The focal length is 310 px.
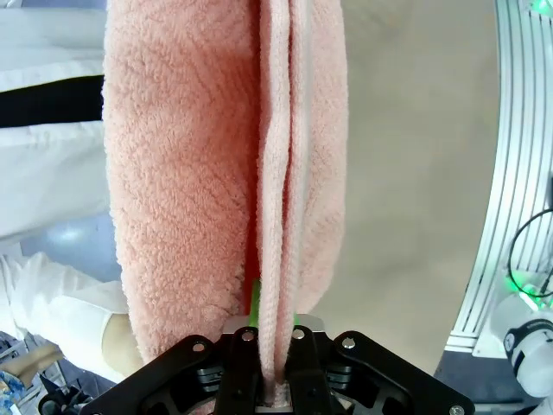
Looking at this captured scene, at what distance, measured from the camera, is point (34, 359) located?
184.3cm

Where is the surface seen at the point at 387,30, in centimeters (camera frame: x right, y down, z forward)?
(18.1, -29.2, 42.5)

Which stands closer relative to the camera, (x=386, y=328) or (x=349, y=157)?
(x=349, y=157)

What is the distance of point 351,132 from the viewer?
19.01 inches

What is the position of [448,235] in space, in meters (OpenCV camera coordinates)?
(0.287, 0.039, 0.467)

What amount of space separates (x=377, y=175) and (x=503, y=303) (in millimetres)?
452

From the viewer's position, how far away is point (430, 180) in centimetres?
45.9

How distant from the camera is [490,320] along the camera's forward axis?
0.59 metres

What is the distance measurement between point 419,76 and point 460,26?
12.4 cm

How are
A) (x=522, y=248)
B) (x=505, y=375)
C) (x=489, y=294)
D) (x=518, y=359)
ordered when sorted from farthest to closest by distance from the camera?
(x=505, y=375) → (x=489, y=294) → (x=522, y=248) → (x=518, y=359)

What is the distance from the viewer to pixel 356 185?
49.9 cm

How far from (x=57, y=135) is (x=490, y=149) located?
66.0 cm

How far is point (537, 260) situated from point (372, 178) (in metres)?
0.47

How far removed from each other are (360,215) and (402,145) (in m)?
0.13

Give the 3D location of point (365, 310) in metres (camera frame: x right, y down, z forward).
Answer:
(0.166, 0.181, 0.541)

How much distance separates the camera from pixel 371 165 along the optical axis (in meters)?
0.48

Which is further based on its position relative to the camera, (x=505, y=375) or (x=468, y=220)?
(x=505, y=375)

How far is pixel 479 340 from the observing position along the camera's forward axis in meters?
0.61

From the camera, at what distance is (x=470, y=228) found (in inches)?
17.81

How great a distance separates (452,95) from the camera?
0.42 meters

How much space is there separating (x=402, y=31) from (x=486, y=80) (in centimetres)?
15.8

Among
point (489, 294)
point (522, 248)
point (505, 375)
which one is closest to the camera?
point (522, 248)
